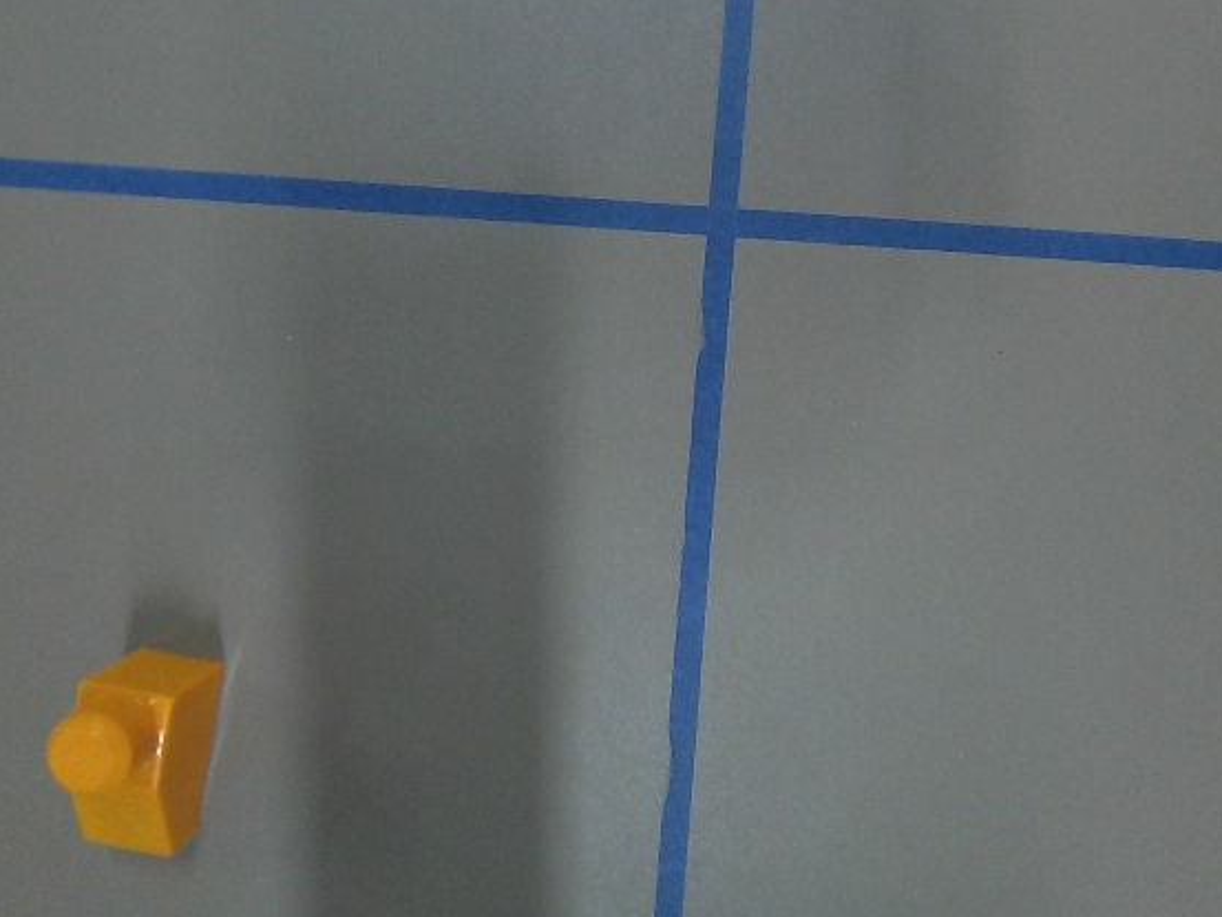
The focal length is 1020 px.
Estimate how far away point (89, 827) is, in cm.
33.6
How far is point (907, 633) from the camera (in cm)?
35.7
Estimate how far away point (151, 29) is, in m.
0.351
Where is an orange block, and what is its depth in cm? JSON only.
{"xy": [131, 752], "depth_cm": 32.4}
